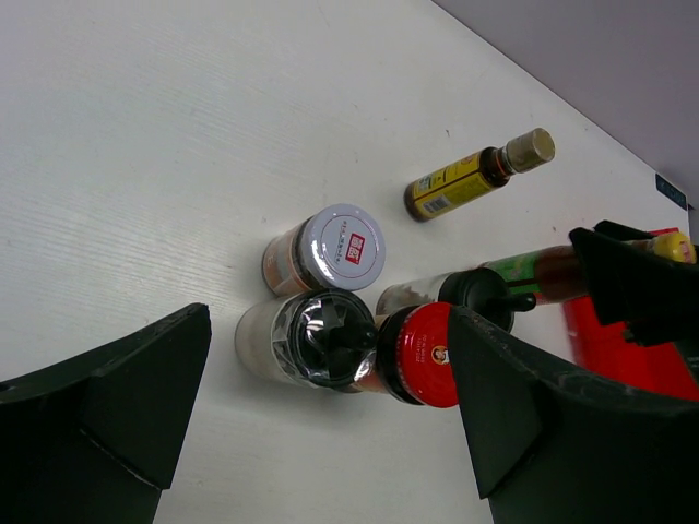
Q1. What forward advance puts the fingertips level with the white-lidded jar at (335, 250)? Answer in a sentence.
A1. Only counting the approach direction, the white-lidded jar at (335, 250) is forward of the fingertip plane by 10.8 cm.

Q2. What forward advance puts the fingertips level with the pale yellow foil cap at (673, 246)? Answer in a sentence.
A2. Only counting the approach direction, the pale yellow foil cap at (673, 246) is forward of the fingertip plane by 13.1 cm.

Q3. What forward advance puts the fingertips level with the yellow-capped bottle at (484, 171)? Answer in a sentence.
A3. Only counting the approach direction, the yellow-capped bottle at (484, 171) is forward of the fingertip plane by 21.2 cm.

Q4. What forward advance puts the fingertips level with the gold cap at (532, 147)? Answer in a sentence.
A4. Only counting the approach direction, the gold cap at (532, 147) is forward of the fingertip plane by 19.7 cm.

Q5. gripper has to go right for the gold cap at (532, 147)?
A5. Yes

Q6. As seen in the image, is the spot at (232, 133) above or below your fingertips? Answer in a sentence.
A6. In the image, the spot at (232, 133) is above the fingertips.

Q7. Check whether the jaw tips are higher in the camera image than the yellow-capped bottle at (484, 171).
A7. No.

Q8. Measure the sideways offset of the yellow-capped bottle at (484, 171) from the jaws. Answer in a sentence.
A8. The left-right offset of the yellow-capped bottle at (484, 171) with respect to the end effector is 12.5 cm right.

